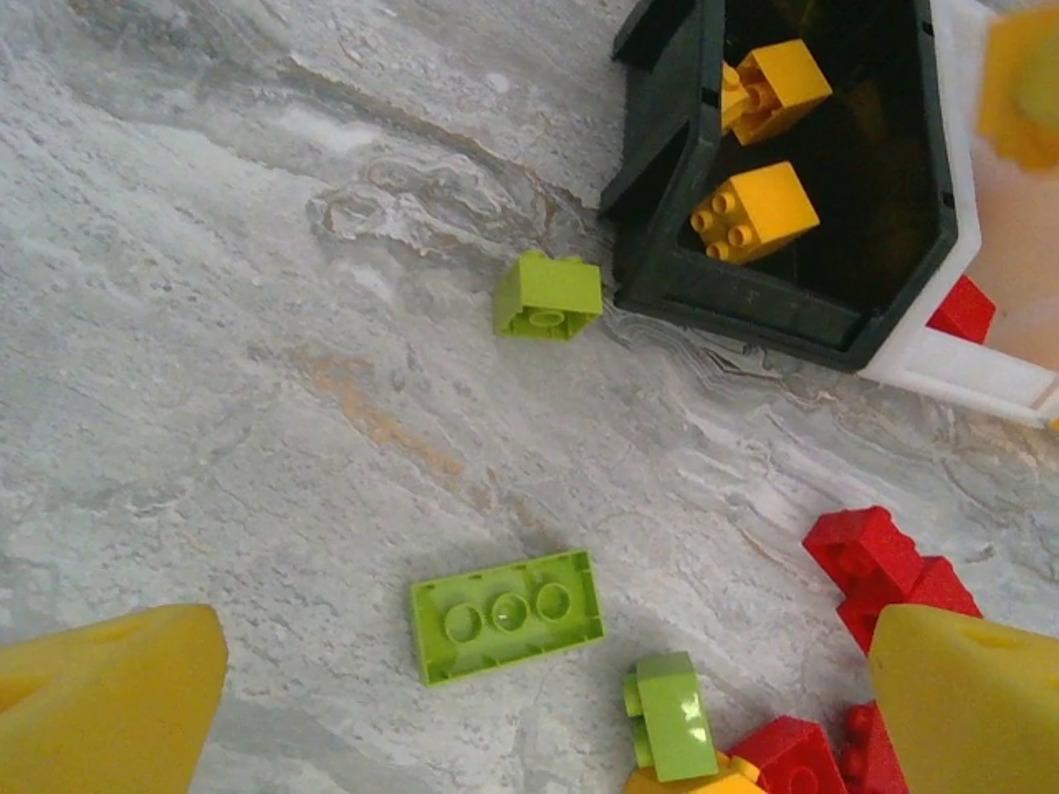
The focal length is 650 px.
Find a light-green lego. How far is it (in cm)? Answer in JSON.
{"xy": [546, 298], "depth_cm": 23.0}
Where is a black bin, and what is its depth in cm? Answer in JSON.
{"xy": [821, 301], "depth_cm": 26.2}
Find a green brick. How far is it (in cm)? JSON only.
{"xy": [490, 619], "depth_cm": 21.5}
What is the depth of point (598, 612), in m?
0.22
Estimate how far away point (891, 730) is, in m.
0.09
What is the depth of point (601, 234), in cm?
28.5
